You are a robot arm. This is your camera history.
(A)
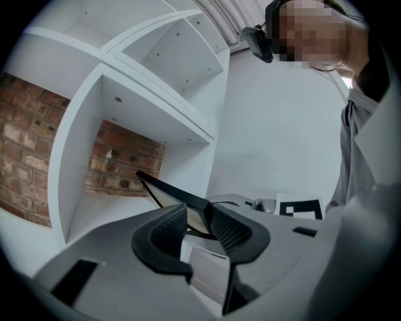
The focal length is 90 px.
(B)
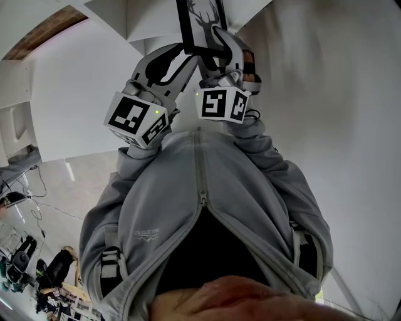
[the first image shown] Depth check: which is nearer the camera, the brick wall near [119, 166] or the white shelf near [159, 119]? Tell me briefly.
The white shelf is in front.
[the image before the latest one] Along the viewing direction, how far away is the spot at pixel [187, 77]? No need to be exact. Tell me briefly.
Estimated at 37cm.
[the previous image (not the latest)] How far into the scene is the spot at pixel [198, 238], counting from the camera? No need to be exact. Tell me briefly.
12cm from the camera.
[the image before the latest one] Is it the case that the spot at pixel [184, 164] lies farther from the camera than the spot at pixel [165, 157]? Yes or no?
No.
